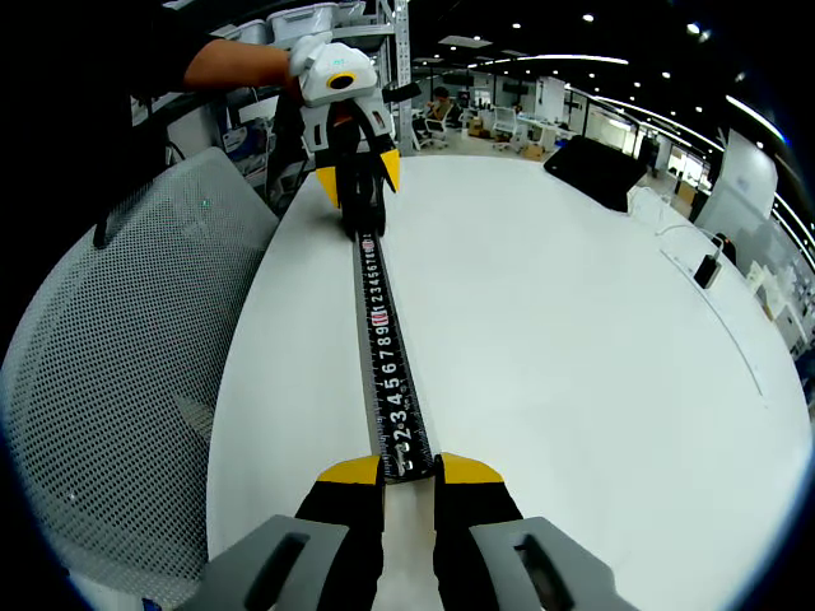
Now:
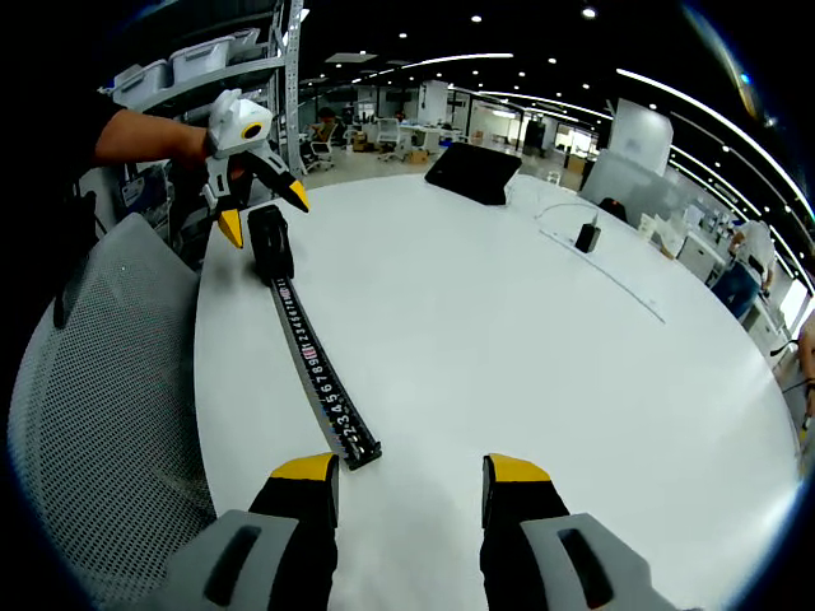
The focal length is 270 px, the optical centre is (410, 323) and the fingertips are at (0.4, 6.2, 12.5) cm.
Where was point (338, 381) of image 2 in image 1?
[405, 362]
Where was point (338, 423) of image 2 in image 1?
[390, 419]
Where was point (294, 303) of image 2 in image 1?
[377, 258]
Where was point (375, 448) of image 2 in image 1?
[429, 466]
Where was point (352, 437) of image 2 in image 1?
[403, 443]
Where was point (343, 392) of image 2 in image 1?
[408, 379]
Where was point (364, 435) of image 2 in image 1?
[419, 447]
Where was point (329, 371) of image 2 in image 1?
[398, 346]
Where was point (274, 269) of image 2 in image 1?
[362, 223]
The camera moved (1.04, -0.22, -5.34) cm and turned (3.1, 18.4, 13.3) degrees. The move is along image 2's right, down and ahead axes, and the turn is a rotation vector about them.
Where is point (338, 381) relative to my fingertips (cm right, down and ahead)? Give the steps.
Same point in image 1: (405, 362)
Lens distortion: too large to triangulate
Depth by eye ≈ 19.8 cm
Right of the camera ≈ -5.5 cm
Down from the camera ≈ 4.4 cm
From the fingertips = (right, down, depth) - fingertips = (-5.5, 4.4, 19.8) - (0.4, 6.2, 12.5) = (-5.9, -1.8, 7.3) cm
Would closing now pinch that exact spot? no
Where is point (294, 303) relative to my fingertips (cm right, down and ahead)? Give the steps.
Same point in image 1: (377, 258)
Lens distortion: too large to triangulate
Depth by eye ≈ 26.1 cm
Right of the camera ≈ -11.9 cm
Down from the camera ≈ -2.0 cm
From the fingertips = (right, down, depth) - fingertips = (-11.9, -2.0, 26.1) - (0.4, 6.2, 12.5) = (-12.3, -8.2, 13.6) cm
Would closing now pinch that exact spot? no
